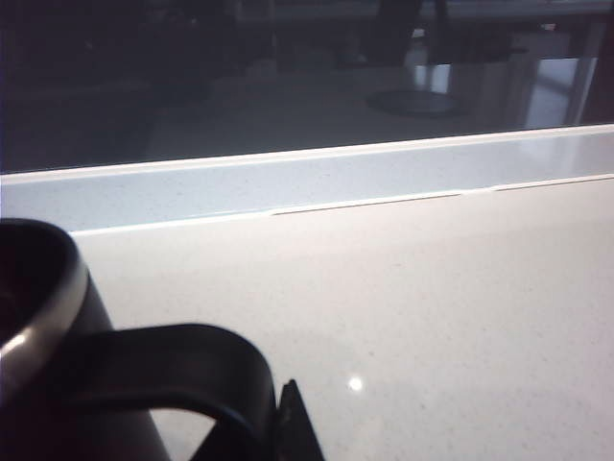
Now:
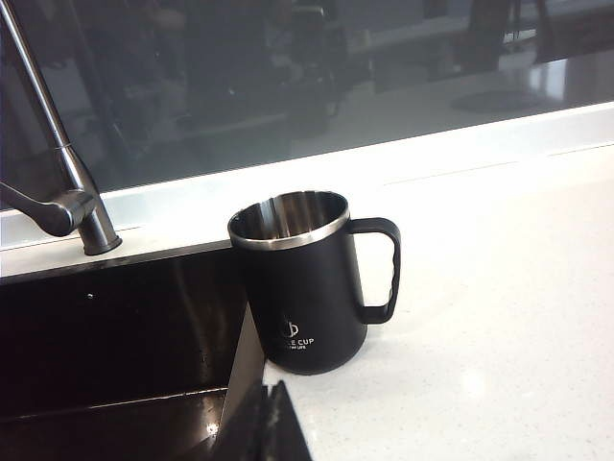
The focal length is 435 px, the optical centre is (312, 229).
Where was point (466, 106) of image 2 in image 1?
[392, 111]
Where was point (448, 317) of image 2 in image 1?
out of view
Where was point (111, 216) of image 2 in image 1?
out of view
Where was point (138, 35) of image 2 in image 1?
out of view
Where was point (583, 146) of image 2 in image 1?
[527, 180]
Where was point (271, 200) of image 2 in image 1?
out of view
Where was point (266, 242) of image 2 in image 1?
out of view
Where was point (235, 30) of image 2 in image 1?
out of view
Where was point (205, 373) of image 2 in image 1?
out of view
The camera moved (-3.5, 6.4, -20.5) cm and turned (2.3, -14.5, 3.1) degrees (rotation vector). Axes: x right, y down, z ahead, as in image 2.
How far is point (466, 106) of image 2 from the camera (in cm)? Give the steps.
Match in image 1: (392, 111)
Lens distortion: small
Corrected for the turn = (392, 111) rotated by (-2.3, 14.5, -3.1) degrees = (506, 113)
Disparity in x = 506 - 466 = 40 px
Pixels from centre = 506 - 312 = 194 px
Depth = (focal length * move right - pixels from centre * move ahead) / disparity = (435 * (-3.5) - 194 * (-20.5)) / 40 = (-1522.5 - (-3977)) / 40 = 2454.5 / 40 = 61.4 cm
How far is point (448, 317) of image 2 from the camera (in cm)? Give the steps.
Match in image 1: out of view, so can't triangulate
Estimated depth: about 34.2 cm
